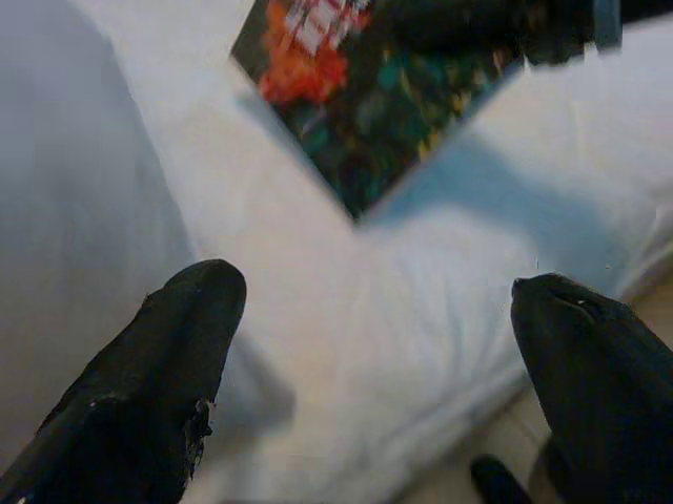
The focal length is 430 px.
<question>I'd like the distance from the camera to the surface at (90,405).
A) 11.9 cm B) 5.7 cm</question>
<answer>B)</answer>
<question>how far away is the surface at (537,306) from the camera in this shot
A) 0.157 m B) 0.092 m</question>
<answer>B)</answer>
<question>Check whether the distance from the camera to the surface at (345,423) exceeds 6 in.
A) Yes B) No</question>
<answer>A)</answer>
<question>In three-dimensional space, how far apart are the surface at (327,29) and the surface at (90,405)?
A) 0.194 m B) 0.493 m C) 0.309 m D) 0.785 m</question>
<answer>C)</answer>
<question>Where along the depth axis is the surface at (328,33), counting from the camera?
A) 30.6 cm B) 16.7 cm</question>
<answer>A)</answer>
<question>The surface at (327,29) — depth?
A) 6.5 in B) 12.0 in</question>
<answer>B)</answer>
